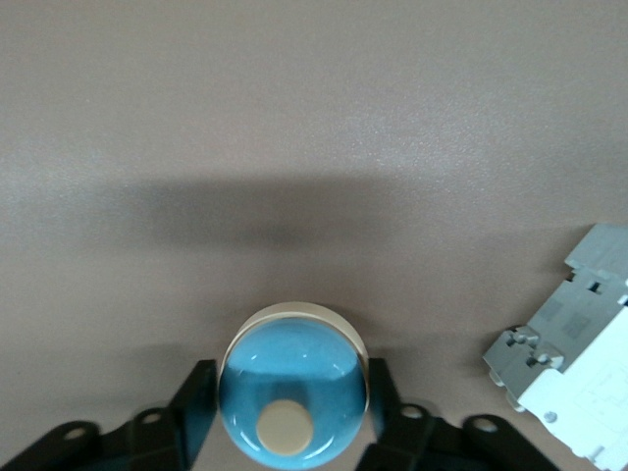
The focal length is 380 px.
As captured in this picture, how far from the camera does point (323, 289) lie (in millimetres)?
163

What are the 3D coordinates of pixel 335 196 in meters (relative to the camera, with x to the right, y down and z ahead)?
(0.008, -0.017, 0.157)

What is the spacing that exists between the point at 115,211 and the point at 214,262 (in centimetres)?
4.9

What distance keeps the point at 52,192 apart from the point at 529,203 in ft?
0.67

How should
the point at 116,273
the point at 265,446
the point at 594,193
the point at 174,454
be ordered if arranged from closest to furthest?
the point at 174,454 < the point at 265,446 < the point at 594,193 < the point at 116,273

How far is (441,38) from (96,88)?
5.60 inches

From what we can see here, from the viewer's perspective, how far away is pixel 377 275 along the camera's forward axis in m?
0.16

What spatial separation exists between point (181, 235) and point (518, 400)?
144 millimetres

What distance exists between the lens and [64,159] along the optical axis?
0.16 metres

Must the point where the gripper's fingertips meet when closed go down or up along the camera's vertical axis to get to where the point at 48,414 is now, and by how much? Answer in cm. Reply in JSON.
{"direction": "down", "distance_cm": 2.6}

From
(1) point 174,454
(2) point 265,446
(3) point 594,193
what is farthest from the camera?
(3) point 594,193

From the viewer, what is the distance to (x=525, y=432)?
0.539 feet

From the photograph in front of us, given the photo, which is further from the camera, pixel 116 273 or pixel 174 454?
pixel 116 273

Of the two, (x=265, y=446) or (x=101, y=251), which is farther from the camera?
(x=101, y=251)

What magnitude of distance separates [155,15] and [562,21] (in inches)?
6.25

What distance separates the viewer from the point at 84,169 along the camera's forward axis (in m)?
0.16

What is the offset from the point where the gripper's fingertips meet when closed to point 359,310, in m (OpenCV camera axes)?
(0.029, -0.028, -0.001)

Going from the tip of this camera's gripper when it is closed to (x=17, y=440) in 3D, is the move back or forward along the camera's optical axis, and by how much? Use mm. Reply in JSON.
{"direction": "forward", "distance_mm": 21}

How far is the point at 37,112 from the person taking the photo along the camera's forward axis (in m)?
0.16

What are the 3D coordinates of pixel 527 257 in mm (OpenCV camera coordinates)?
(86, 8, 154)

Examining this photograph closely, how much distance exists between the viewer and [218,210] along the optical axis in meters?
0.16

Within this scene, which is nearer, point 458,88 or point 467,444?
point 467,444

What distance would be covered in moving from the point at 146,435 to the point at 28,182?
5.08 inches

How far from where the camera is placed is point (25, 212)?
168 millimetres

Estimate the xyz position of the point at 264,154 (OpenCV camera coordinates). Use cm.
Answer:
(-2.1, -3.4, 15.7)

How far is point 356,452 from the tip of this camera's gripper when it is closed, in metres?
0.05

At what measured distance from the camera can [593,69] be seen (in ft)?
0.47
